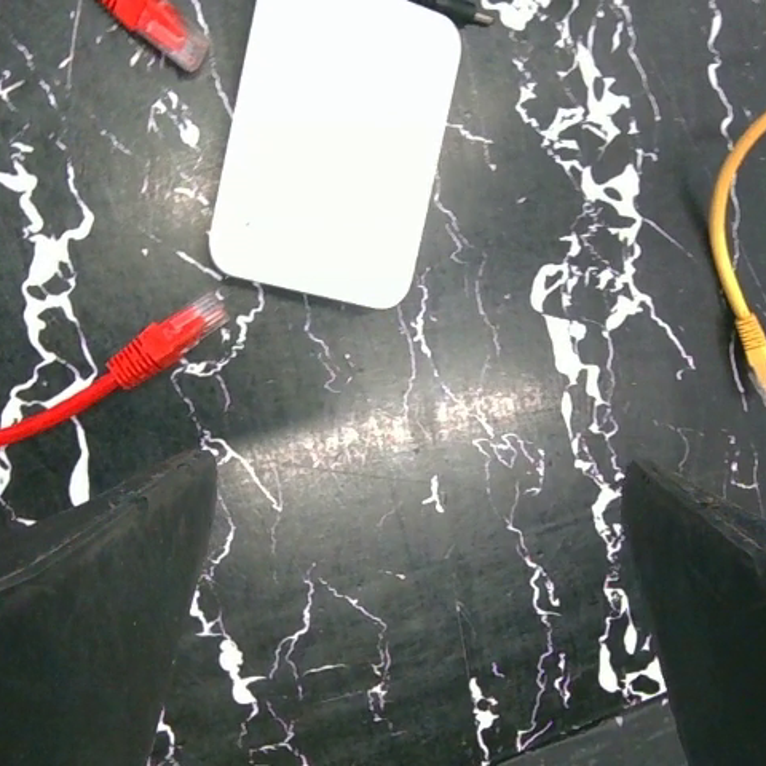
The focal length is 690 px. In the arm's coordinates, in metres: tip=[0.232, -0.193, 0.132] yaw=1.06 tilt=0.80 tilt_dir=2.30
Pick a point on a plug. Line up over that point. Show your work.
Plug: at (760, 359)
Spot straight below the gripper: (317, 397)
Gap right in the picture ≈ 0.199 m
Gap up in the picture ≈ 0.012 m
Picture right, in the arm's axes = (cos(yaw), sin(yaw)) = (cos(1.06), sin(1.06)) = (0.489, 0.872)
Picture up, in the arm's axes = (-sin(yaw), cos(yaw)) = (-0.872, 0.489)
Move = gap right × picture right + gap up × picture up = 0.199 × (0.489, 0.872) + 0.012 × (-0.872, 0.489) = (0.087, 0.179) m
Goal = tip + move = (0.232, -0.193) + (0.087, 0.179) = (0.319, -0.014) m
Length of the move = √(0.087² + 0.179²) = 0.199 m
Already lined up (within 0.02 m)? 0.199 ≥ 0.02, so no
